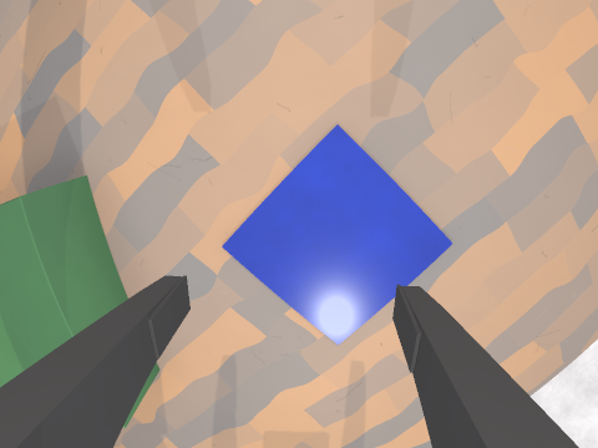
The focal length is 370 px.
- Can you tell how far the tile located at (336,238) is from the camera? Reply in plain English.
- Estimated at 0.221 meters.
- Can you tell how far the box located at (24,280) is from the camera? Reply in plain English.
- Estimated at 0.173 meters.
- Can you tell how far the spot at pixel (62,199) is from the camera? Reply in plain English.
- Estimated at 0.195 meters.
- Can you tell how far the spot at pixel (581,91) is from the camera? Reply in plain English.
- Estimated at 0.183 meters.
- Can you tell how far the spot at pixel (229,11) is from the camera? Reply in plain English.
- Estimated at 0.190 meters.
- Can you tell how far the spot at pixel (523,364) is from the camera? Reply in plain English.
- Estimated at 0.242 meters.
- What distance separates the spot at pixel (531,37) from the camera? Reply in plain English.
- It's about 0.178 meters away.
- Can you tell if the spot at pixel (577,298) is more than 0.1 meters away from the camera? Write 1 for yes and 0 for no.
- 1
